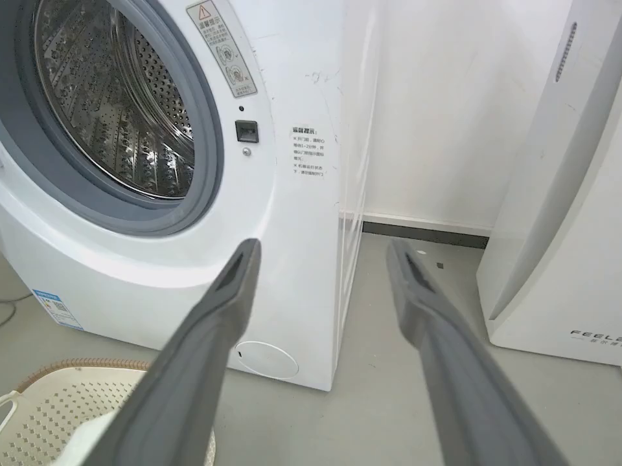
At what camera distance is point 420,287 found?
0.291 ft

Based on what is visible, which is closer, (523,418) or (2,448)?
(523,418)

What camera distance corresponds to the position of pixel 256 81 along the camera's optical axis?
29.3 centimetres

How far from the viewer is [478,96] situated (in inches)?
26.84

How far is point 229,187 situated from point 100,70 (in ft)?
1.299

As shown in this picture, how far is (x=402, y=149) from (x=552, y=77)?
1.182 ft

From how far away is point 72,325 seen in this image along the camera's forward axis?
68.0 centimetres

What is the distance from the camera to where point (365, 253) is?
910 mm

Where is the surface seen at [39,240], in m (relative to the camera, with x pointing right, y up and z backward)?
(-0.434, -0.012, -0.508)

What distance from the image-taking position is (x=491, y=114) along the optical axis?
696 mm

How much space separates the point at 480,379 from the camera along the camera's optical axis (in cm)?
6.4

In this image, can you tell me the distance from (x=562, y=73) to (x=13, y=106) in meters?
0.774

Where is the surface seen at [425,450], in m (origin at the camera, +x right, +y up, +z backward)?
(0.188, -0.358, -0.517)

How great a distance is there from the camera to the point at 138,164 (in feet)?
1.861

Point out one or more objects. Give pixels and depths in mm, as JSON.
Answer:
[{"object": "basket", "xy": [40, 401], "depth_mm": 476}]

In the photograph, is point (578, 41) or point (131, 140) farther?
point (131, 140)

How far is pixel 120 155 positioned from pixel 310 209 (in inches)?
16.57

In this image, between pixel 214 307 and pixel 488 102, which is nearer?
pixel 214 307
